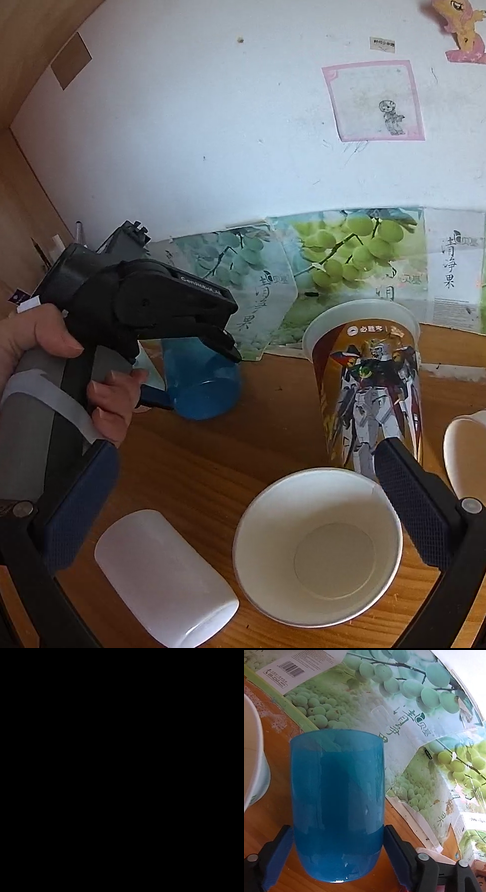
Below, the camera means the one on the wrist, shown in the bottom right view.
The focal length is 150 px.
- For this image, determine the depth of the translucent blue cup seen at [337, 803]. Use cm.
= 8.2
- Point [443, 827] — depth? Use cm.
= 20.8
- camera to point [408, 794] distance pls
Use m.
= 0.178
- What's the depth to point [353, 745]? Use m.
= 0.085
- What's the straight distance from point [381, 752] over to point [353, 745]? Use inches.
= 1.0
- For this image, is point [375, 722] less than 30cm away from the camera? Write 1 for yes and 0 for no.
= 1
